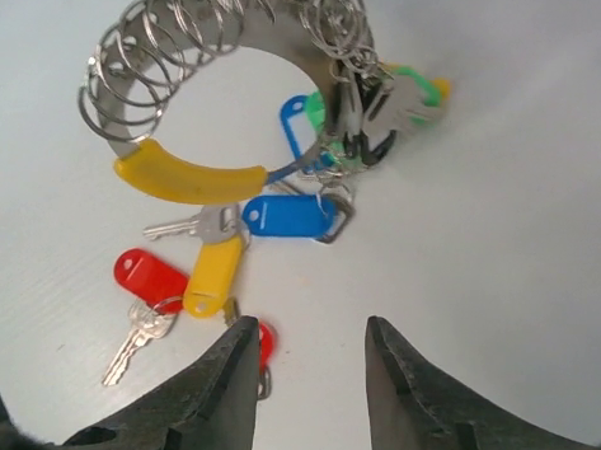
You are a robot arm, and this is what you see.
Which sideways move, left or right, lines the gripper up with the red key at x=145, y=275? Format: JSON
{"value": "left"}
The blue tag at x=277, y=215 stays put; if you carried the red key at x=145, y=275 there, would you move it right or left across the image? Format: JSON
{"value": "right"}
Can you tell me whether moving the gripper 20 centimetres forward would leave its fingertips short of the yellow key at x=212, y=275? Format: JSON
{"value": false}
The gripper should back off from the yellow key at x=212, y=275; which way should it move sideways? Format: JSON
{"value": "right"}
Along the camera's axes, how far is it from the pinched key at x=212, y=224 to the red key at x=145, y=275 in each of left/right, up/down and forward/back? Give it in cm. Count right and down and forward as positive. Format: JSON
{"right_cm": -3.5, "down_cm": 2.6, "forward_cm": -0.2}
